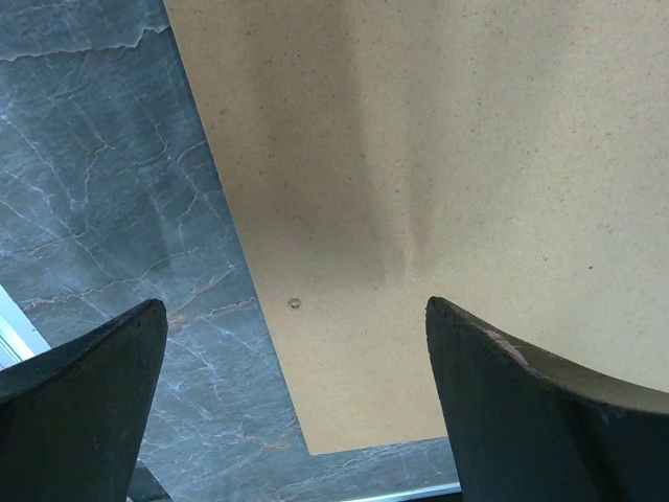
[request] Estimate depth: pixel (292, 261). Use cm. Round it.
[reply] 16 cm.
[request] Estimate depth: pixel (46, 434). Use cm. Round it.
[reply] 7 cm.
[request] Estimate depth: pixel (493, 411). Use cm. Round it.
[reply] 10 cm.
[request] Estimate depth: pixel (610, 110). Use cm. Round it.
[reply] 14 cm.
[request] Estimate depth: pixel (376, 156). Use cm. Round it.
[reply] 14 cm.
